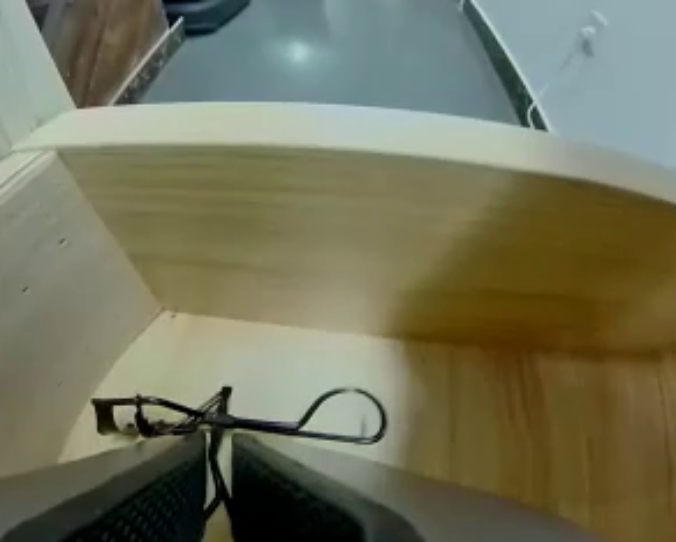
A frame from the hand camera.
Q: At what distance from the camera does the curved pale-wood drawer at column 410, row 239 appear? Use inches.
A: 4.0 inches
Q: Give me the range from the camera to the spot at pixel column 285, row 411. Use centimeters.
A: 13.1 centimeters
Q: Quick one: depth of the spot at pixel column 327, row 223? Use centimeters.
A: 9.6 centimeters
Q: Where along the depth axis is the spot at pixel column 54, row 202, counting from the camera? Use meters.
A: 0.076 meters
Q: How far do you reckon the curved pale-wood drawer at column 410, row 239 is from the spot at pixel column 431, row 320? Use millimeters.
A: 49 millimeters
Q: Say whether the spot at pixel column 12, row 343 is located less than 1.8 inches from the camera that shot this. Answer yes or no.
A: No
